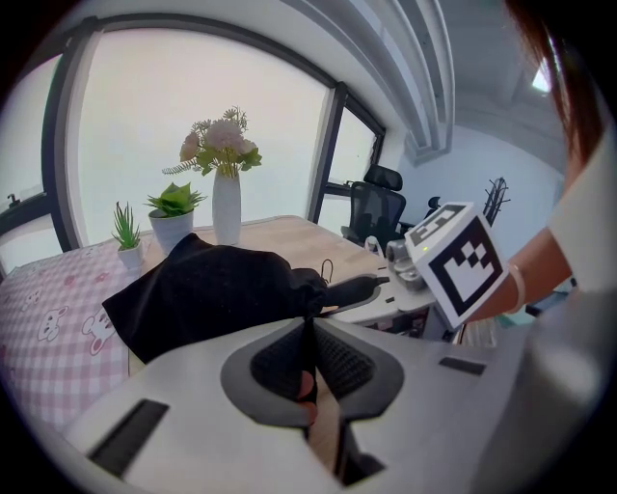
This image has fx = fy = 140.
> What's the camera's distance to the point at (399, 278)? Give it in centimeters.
11.6
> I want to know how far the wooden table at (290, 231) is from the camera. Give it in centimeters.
54.7
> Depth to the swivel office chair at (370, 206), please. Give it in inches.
46.6
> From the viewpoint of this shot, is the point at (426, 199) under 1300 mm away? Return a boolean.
False
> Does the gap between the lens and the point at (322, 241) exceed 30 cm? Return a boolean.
True
